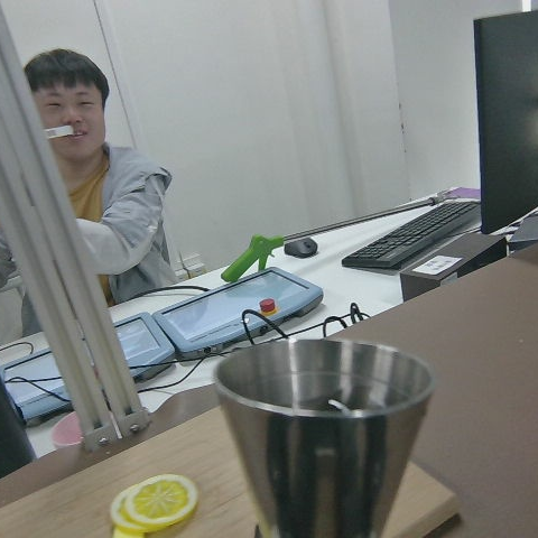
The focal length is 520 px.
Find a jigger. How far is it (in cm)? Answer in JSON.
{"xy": [324, 414], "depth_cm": 16.7}
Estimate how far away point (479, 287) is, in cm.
72.2
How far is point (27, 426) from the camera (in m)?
0.801
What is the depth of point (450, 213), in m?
1.313
